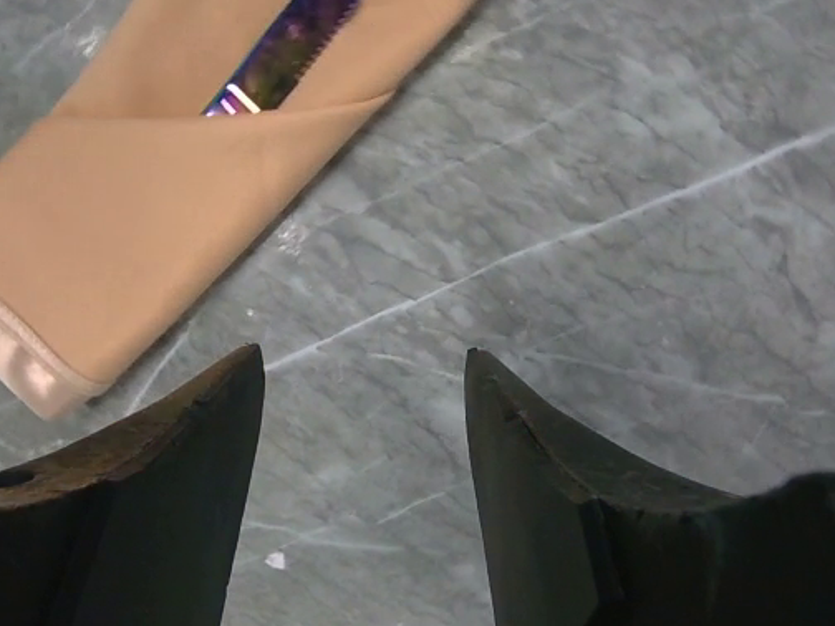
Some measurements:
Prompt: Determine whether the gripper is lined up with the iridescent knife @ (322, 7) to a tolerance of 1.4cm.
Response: No.

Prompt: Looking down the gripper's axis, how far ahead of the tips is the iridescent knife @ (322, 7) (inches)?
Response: Estimated 5.2in.

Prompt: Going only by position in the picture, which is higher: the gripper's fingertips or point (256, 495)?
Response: In the picture, the gripper's fingertips appear higher than point (256, 495).

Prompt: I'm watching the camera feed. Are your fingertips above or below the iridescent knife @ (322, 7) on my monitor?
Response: In the image, the fingertips are below the iridescent knife @ (322, 7).

